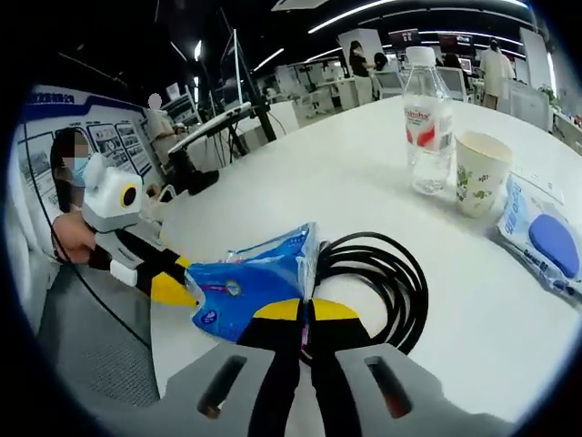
The bottle seen at 429,123 vs the spot at 353,366, which is nearer the lens? Tell me briefly.
Looks like the spot at 353,366.
What is the distance between the bottle seen at 429,123 and the pack seen at 250,282, measured point to point? In inches, please. Tell me briefly.
Just about 8.8 in.
What's the distance from my viewpoint to the pack seen at 250,282? In inches, please. Tell me briefly.
5.7 in, roughly.
Estimate how far the spot at 300,155 lies from the spot at 298,291 in the physical scene. In inches, please. Tell me briefly.
Approximately 13.8 in.
how far between the spot at 276,126 and the spot at 260,295
In inches, please. Tell me briefly.
approx 78.8 in
